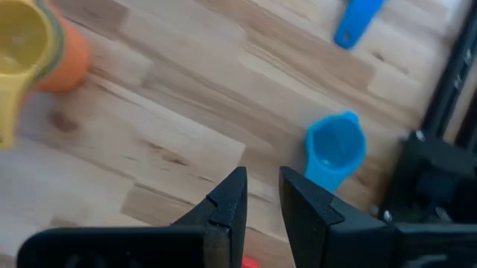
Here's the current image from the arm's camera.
Q1. is there a teal cup here
A1. yes

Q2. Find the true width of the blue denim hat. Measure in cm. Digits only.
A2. no blue denim hat in view

